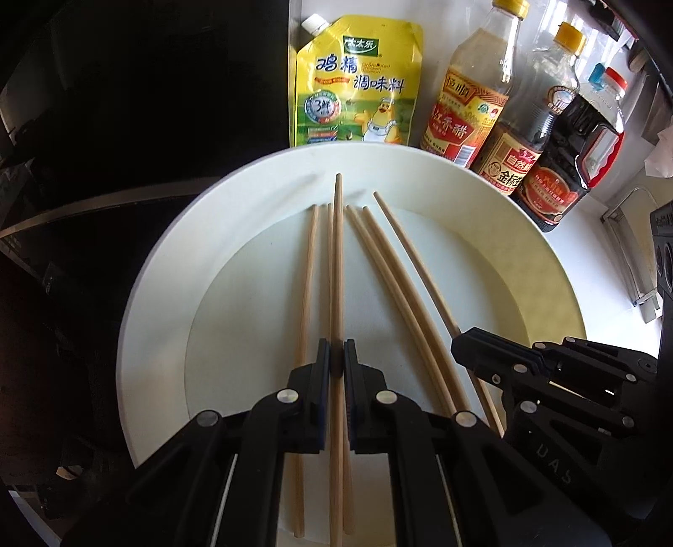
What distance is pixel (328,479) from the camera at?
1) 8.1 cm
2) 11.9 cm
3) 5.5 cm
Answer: 2
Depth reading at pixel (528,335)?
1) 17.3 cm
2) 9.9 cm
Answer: 1
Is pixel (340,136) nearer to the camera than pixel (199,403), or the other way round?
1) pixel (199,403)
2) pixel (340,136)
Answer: 1
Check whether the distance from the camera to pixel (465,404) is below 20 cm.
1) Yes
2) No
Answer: 1
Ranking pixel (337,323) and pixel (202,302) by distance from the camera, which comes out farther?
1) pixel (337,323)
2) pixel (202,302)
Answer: 2
